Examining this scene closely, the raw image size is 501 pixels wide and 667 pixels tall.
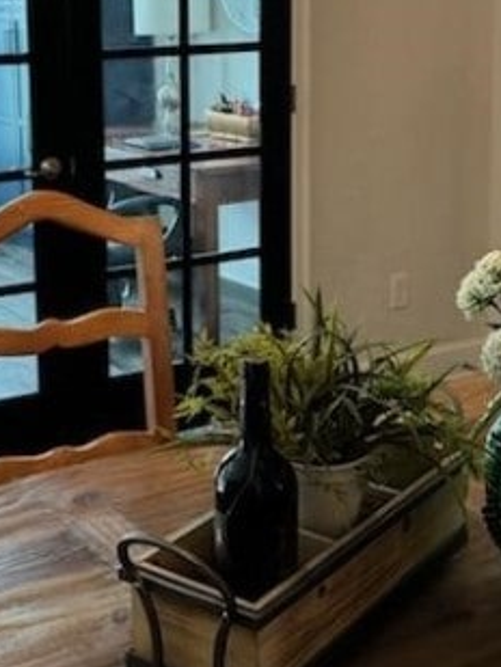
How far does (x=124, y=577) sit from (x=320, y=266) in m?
2.73

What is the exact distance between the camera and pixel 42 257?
130 inches

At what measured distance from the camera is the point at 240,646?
3.66ft

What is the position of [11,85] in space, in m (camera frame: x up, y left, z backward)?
(0.69, 0.67, -3.09)

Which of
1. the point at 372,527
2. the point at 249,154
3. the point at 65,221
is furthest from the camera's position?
the point at 249,154

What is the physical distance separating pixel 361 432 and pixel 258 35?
2407mm

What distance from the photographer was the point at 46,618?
51.3 inches

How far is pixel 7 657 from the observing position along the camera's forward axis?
48.4 inches

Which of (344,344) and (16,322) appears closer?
(344,344)

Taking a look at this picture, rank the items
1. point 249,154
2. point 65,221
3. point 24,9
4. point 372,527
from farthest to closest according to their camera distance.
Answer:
point 249,154 > point 24,9 > point 65,221 > point 372,527

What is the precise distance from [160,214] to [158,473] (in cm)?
190

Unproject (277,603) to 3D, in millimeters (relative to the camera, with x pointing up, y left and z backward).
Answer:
(-245, -22, -1123)

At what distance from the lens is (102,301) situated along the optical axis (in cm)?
339

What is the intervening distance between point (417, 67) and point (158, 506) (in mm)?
2637

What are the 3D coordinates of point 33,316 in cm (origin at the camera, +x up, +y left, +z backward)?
(5, 64, -335)

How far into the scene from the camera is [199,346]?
1.36 meters

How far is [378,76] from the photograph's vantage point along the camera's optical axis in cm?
378

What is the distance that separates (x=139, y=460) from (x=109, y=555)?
0.97ft

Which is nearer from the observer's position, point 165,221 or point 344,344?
point 344,344

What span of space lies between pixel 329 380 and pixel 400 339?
9.41ft

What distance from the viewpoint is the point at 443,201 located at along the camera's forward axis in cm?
406

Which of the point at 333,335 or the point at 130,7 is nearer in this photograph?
the point at 333,335

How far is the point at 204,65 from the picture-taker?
3408 mm
